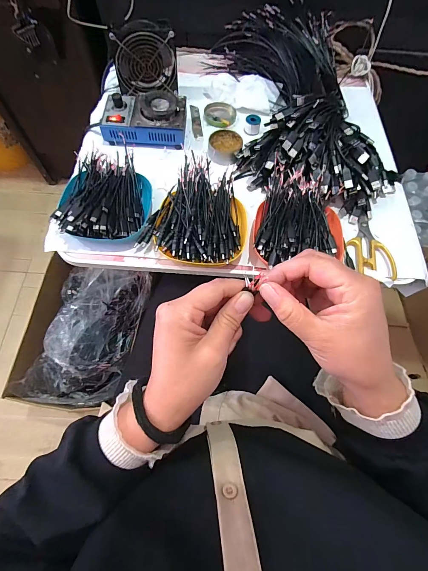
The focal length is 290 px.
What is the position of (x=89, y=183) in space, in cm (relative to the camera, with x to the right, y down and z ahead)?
(-19.6, -16.1, 45.4)

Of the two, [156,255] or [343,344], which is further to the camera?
[156,255]

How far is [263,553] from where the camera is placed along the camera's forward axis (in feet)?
0.63

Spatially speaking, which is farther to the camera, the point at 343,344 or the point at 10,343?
the point at 10,343

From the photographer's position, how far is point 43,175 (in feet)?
3.59

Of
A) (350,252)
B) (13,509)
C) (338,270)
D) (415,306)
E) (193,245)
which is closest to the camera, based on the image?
(338,270)

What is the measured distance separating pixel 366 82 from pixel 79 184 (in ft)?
2.23

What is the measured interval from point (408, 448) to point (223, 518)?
162 millimetres

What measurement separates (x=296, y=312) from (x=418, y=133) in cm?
98.2

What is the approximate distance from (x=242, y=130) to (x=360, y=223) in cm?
29.7

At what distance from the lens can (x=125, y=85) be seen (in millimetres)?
583

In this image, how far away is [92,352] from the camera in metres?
0.63

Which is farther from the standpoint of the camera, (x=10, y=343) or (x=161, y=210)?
(x=10, y=343)

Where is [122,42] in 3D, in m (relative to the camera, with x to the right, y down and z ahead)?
(-0.165, -0.436, 0.520)

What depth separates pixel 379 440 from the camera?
256 millimetres

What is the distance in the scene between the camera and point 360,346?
21.2cm

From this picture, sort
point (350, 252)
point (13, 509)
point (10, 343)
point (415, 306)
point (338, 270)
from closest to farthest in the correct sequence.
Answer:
point (338, 270) → point (13, 509) → point (350, 252) → point (415, 306) → point (10, 343)

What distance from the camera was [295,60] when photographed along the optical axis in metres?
0.57

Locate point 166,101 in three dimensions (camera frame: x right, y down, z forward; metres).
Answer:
(-0.087, -0.335, 0.525)

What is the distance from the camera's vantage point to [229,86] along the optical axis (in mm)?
595

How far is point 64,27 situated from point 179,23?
0.27m

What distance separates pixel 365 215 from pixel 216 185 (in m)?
0.26

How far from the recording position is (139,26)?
51.6 centimetres
